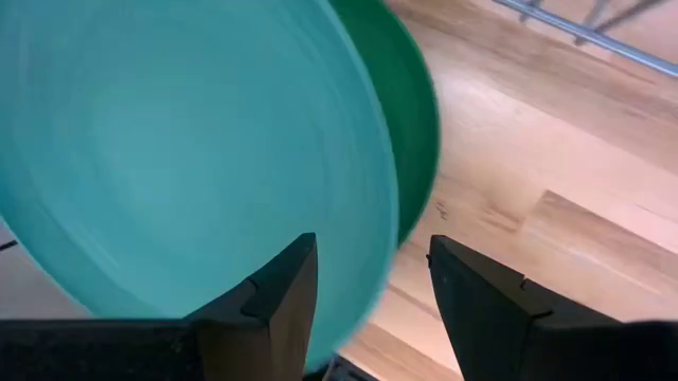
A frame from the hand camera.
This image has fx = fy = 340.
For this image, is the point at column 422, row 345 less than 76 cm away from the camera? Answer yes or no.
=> Yes.
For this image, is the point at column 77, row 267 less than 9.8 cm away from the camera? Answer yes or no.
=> No.
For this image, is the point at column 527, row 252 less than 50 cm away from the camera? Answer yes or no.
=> Yes.
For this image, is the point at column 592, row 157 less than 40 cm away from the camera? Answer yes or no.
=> Yes.
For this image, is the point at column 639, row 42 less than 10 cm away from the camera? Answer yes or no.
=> No.
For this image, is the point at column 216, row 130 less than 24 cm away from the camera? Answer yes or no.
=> Yes.
